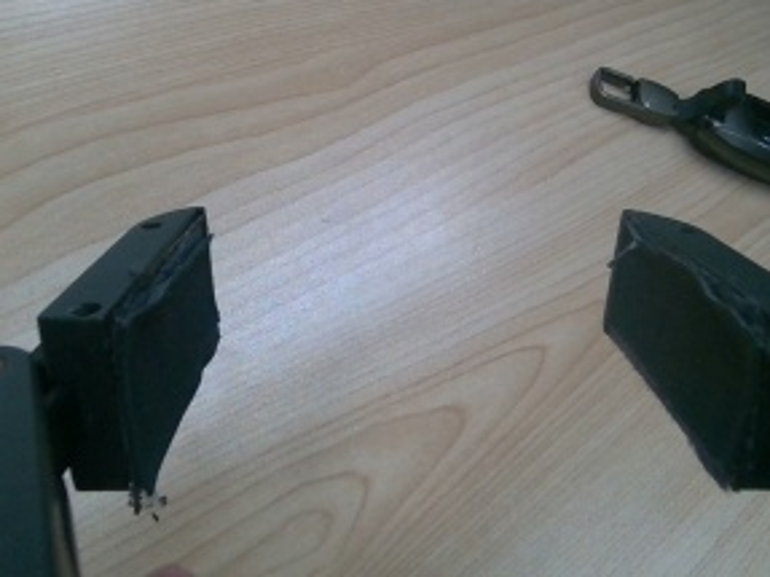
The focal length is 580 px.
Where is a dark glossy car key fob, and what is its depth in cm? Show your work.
Pixel: (736, 127)
Edges: (710, 154), (744, 84)
Size in the image = sqrt((744 - 710)^2 + (154 - 84)^2) = 78 px
Real size ≈ 3.7 cm
Distance from the camera = focal length * real size / size in the image = 580 * 3.7 / 78 = 27.5 cm
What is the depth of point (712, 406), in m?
0.080
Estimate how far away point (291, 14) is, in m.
0.234
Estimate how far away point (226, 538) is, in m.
0.144
